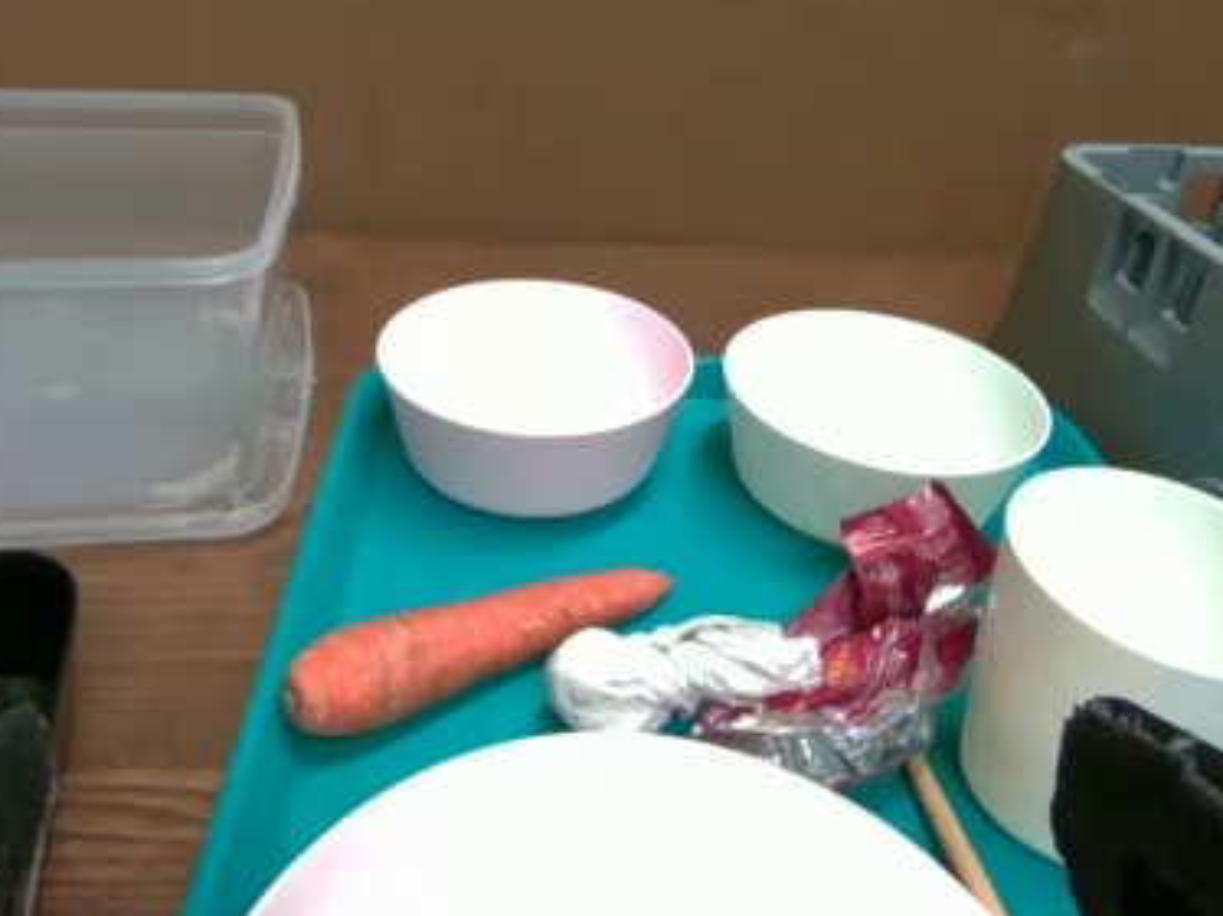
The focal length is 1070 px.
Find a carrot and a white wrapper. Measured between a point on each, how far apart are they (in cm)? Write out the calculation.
Carrot: at (380, 669), depth ~ 28.9 cm
White wrapper: at (629, 682), depth ~ 29.0 cm
Offset across the image ~ 6.8 cm
Depth offset = 29.0 - 28.9 = 0.1 cm
Total distance = sqrt(offset across the image**2 + depth offset**2) = sqrt(6.8**2 + 0.1**2) = 6.8 cm
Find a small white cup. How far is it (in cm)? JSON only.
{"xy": [1165, 606], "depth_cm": 28.4}
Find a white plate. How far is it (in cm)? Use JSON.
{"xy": [586, 839], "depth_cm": 26.3}
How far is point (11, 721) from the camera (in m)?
0.090
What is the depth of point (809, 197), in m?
0.619
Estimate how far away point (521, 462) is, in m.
0.359
